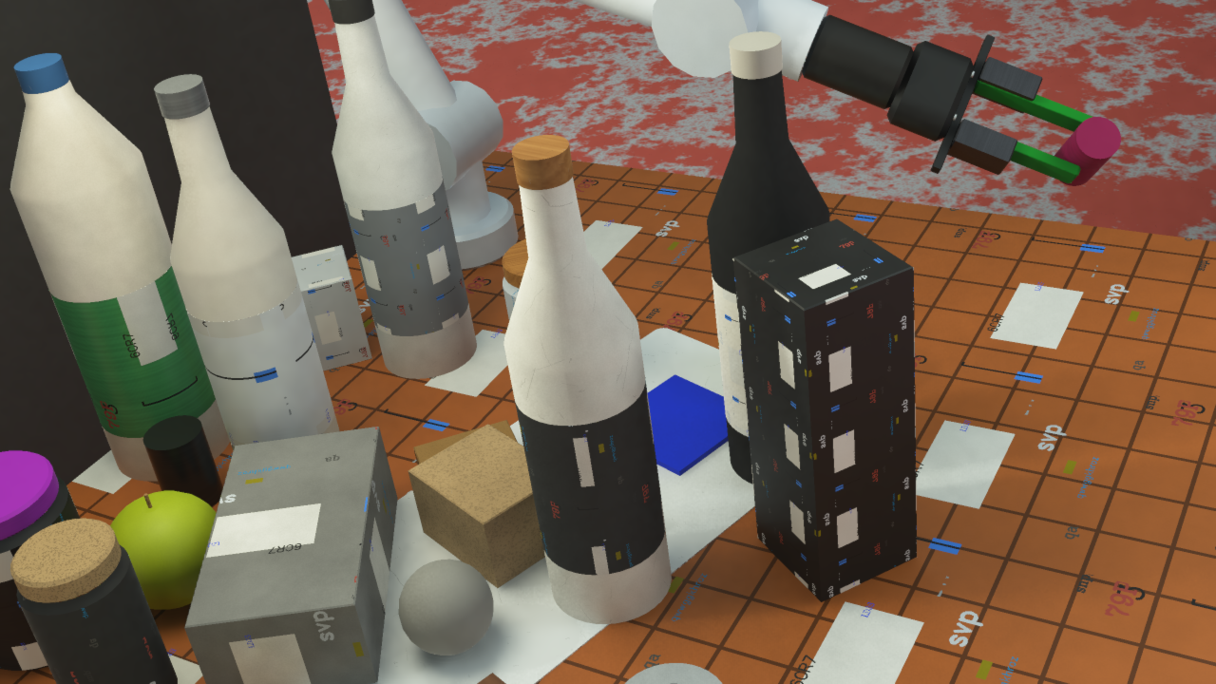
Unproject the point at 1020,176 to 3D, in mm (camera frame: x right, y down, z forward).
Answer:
(762, -306, 2648)

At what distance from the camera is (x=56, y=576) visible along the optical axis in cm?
78.1

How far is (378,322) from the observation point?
1118 mm

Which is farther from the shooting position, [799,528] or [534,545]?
[534,545]

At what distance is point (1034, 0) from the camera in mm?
3367

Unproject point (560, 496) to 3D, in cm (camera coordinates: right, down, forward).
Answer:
(-2.8, 8.9, 82.3)

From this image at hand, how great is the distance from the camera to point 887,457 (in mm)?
835

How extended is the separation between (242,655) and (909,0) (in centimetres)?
297.1

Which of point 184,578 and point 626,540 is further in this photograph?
point 184,578

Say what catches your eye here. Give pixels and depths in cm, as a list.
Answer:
- cylinder [183, 458]: 99.4 cm
- tile [685, 423]: 102.7 cm

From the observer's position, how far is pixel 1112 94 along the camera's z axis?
9.481 ft

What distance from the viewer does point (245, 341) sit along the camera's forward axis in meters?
0.948

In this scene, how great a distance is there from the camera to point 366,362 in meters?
1.160

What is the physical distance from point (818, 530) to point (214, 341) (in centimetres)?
41.6

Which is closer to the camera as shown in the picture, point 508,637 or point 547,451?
point 547,451

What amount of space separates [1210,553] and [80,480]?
2.575 feet

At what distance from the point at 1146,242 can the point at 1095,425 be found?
0.257m

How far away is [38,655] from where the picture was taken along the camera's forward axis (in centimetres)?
89.0
